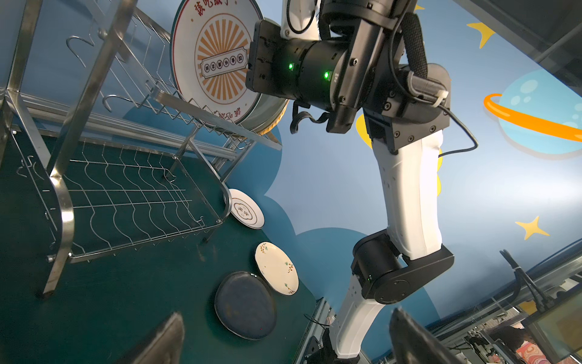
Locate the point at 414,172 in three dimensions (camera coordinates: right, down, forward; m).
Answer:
(0.146, -0.031, 0.234)

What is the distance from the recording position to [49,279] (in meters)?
0.258

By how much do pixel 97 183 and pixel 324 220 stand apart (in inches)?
26.47

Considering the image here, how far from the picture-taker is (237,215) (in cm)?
73.0

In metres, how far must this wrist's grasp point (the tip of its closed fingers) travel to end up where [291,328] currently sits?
0.563

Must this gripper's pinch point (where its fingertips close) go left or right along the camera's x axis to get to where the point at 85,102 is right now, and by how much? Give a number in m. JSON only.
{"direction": "left", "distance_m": 0.197}

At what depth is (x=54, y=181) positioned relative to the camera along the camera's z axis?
0.236m

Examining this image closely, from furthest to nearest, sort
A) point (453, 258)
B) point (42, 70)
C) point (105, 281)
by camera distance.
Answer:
point (42, 70)
point (105, 281)
point (453, 258)

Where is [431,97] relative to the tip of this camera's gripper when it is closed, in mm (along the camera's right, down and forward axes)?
(122, -132, 77)

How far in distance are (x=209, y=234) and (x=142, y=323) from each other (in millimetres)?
248

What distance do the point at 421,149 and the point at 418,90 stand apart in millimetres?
71

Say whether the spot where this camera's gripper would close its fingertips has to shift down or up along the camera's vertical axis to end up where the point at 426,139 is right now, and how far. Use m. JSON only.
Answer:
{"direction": "up", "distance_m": 0.112}

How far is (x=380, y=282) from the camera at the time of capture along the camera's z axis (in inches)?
12.56

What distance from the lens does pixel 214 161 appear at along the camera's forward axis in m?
0.879

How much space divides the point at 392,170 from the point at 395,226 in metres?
0.093

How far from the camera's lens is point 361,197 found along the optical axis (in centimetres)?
75.1

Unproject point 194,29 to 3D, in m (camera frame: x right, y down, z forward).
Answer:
(-0.148, -0.257, 0.328)

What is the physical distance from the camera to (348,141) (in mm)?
753

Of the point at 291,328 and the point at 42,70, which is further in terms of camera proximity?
the point at 291,328

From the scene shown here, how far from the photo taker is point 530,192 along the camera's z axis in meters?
0.581

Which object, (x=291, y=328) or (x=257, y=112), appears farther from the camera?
(x=291, y=328)

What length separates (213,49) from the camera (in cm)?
33.8

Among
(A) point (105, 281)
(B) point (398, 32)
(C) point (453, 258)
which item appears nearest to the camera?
(B) point (398, 32)

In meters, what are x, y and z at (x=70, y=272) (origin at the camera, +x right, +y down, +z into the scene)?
(-0.333, 0.101, 0.315)

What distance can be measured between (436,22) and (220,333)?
3.312ft

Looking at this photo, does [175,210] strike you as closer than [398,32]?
No

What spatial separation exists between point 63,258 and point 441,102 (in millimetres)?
432
